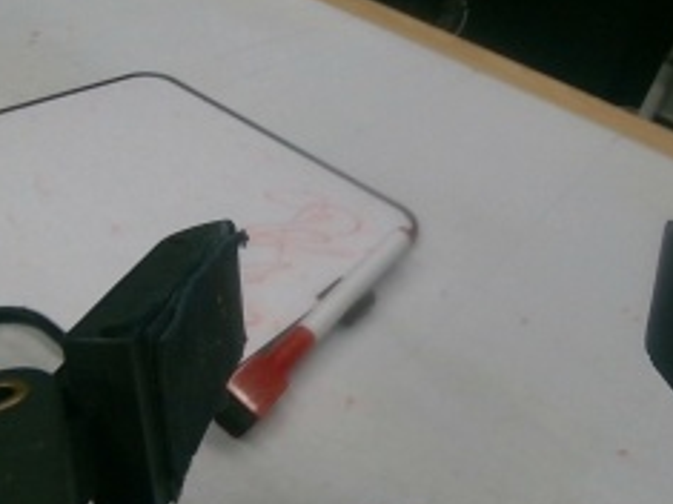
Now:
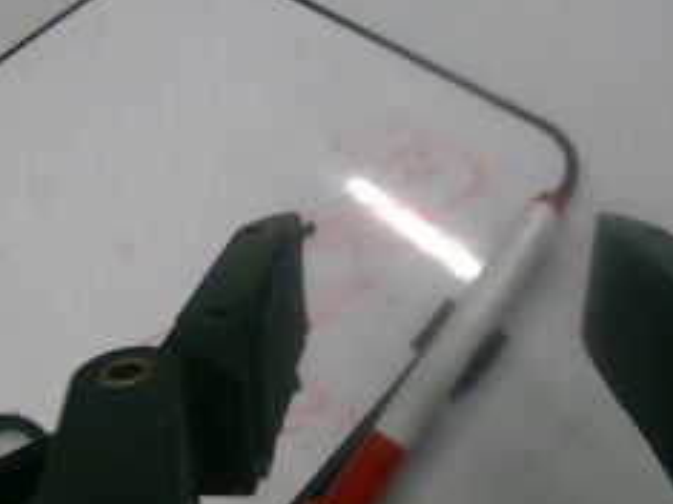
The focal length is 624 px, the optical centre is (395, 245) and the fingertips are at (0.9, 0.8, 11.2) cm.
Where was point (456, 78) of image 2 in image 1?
[347, 177]
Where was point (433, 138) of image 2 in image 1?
[331, 202]
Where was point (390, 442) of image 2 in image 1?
[309, 331]
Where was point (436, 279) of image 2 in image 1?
[332, 267]
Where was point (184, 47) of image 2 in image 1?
[159, 129]
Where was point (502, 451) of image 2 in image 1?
[371, 357]
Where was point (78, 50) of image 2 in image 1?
[75, 116]
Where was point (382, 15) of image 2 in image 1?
[299, 138]
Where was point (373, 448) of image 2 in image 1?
[299, 333]
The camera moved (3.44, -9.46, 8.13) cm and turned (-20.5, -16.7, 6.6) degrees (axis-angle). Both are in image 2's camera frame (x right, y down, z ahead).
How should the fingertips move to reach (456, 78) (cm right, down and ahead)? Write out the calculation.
Match in image 1: (347, 177)
Lens distortion: small
Without the rotation = (347, 177) rotated by (20.5, 16.7, -6.6) degrees = (515, -79)
Disparity in y = -79 - 78 = -157 px
Pixels from centre = -79 - 245 = -324 px
Depth = (focal length * move down - pixels from centre * move ahead) / disparity = (624 * (-9.46) - (-324) * 8.13) / (-157) = (-5903.04 - (-2634.12)) / (-157) = -3268.92 / (-157) = 20.8 cm
Right of the camera = (x - centre x) * depth / focal length = (456 - 395) * 20.8 / 624 = 2.0 cm
Down from the camera = (y - centre y) * depth / focal length = (78 - 245) * 20.8 / 624 = -5.6 cm
Offset = (right, down, depth) - fingertips = (2.0, -5.6, 20.8) - (0.9, 0.8, 11.2) = (1.1, -6.4, 9.6) cm
Between the fingers? no
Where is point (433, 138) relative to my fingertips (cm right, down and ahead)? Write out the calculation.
Match in image 1: (331, 202)
Lens distortion: small
Without the rotation = (331, 202) rotated by (20.5, 16.7, -6.6) degrees = (500, -44)
Disparity in y = -44 - 138 = -182 px
Pixels from centre = -44 - 245 = -289 px
Depth = (focal length * move down - pixels from centre * move ahead) / disparity = (624 * (-9.46) - (-289) * 8.13) / (-182) = (-5903.04 - (-2349.57)) / (-182) = -3553.47 / (-182) = 19.5 cm
Right of the camera = (x - centre x) * depth / focal length = (433 - 395) * 19.5 / 624 = 1.2 cm
Down from the camera = (y - centre y) * depth / focal length = (138 - 245) * 19.5 / 624 = -3.3 cm
Offset = (right, down, depth) - fingertips = (1.2, -3.3, 19.5) - (0.9, 0.8, 11.2) = (0.3, -4.1, 8.3) cm
Between the fingers? no
